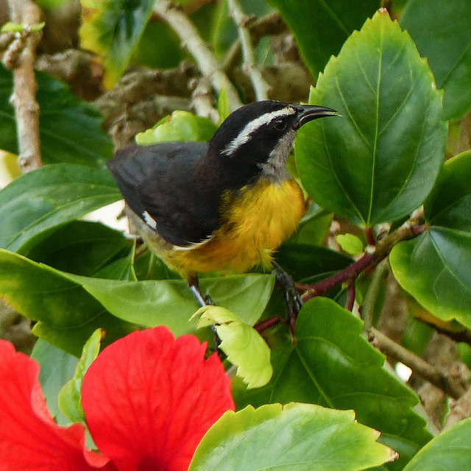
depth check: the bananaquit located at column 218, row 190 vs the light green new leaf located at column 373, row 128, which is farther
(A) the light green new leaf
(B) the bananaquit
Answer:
(B) the bananaquit
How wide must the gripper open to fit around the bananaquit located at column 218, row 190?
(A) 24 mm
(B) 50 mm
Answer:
(B) 50 mm
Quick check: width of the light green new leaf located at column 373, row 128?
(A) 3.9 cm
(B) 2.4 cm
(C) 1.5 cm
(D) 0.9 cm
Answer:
(A) 3.9 cm
